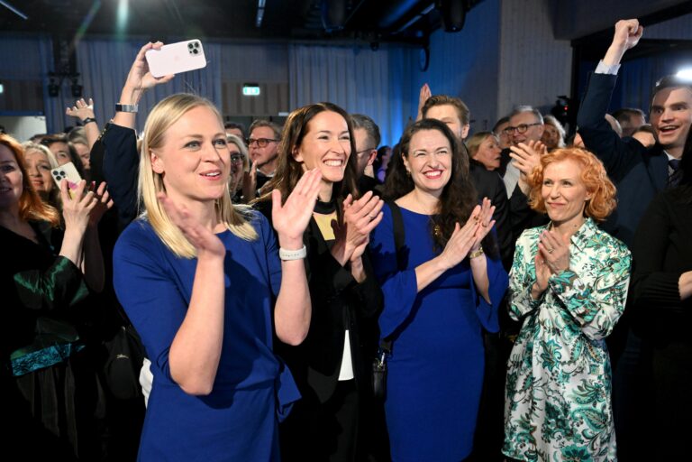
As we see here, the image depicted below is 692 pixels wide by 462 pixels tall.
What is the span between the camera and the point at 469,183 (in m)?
2.21

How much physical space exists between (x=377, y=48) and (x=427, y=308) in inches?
351

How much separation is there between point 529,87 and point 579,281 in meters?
6.11

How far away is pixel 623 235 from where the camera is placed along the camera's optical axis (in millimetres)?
2414

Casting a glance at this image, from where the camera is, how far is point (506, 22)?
7230 mm

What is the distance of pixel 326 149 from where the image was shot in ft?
6.51

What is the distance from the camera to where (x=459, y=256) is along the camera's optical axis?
6.08ft

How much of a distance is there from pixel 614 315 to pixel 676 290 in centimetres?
27

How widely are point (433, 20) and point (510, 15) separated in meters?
3.03

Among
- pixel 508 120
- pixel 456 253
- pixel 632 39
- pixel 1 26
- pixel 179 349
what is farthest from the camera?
pixel 1 26

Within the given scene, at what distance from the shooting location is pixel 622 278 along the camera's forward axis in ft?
6.59

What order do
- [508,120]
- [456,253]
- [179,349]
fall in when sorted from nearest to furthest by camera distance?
[179,349], [456,253], [508,120]

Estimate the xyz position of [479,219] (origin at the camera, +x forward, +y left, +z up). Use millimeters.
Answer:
(1914, -508, 43)

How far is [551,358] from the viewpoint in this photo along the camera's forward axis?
6.77ft

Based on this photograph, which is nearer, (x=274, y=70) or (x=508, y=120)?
(x=508, y=120)

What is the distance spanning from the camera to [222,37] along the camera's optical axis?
1030cm

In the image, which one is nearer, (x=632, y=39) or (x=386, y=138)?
(x=632, y=39)

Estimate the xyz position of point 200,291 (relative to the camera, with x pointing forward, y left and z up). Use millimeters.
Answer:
(1068, 308, -127)

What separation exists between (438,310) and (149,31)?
966 cm

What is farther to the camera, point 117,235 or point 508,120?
point 508,120

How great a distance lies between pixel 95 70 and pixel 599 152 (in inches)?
408

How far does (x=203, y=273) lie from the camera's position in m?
1.07

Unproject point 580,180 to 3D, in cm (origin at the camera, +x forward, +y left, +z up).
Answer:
(216, -101, 22)
